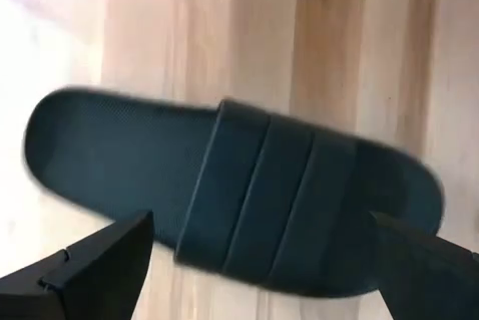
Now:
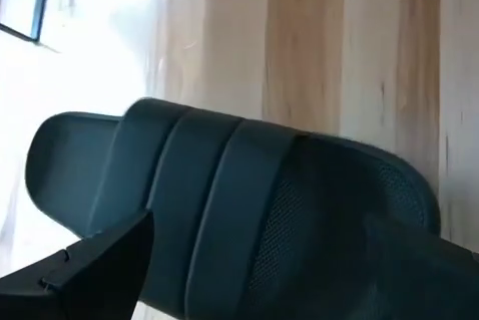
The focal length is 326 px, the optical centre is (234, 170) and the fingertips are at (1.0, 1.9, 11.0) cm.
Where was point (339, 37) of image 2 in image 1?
[358, 47]
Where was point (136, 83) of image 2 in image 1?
[152, 62]
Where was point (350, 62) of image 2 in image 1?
[365, 70]
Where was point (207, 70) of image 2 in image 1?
[234, 60]
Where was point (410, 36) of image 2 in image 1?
[412, 57]
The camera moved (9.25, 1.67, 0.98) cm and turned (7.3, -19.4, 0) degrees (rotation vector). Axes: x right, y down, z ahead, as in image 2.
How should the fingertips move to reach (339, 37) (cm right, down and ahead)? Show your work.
Same point in image 1: (358, 47)
Lens distortion: small
Corrected for the turn = (358, 47) rotated by (-7.3, 19.4, 0) degrees = (500, 72)
Shift in x = 500 - 339 = 161 px
Pixels from centre = 500 - 234 = 266 px
Depth = (focal length × move right - pixels from centre × move ahead) / shift = (326 × 9.25 - 266 × 0.98) / 161 = (3015.5 - 260.68) / 161 = 2754.82 / 161 = 17.1 cm
Right of the camera = (x - centre x) × depth / focal length = (339 - 234) × 17.1 / 326 = 5.5 cm
Down from the camera = (y - centre y) × depth / focal length = (37 - 170) × 17.1 / 326 = -7.0 cm
From the fingertips = (right, down, depth) - fingertips = (5.5, -7.0, 17.1) - (1.0, 1.9, 11.0) = (4.5, -8.9, 6.1) cm
Is that point where the fingertips would close? no
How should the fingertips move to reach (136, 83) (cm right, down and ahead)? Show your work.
Same point in image 1: (152, 62)
Lens distortion: small
Corrected for the turn = (152, 62) rotated by (-7.3, 19.4, 0) degrees = (265, 109)
Shift in x = 265 - 136 = 129 px
Pixels from centre = 265 - 234 = 31 px
Depth = (focal length × move right - pixels from centre × move ahead) / shift = (326 × 9.25 - 31 × 0.98) / 129 = (3015.5 - 30.38) / 129 = 2985.12 / 129 = 23.1 cm
Right of the camera = (x - centre x) × depth / focal length = (136 - 234) × 23.1 / 326 = -6.9 cm
Down from the camera = (y - centre y) × depth / focal length = (83 - 170) × 23.1 / 326 = -6.2 cm
From the fingertips = (right, down, depth) - fingertips = (-6.9, -6.2, 23.1) - (1.0, 1.9, 11.0) = (-7.9, -8.1, 12.1) cm
Is that point where the fingertips would close? no
